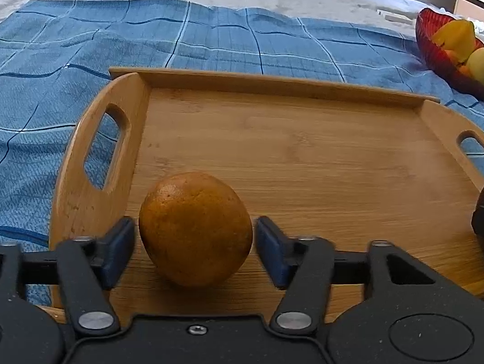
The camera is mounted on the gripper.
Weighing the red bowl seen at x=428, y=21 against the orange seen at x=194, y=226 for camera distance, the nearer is the orange.
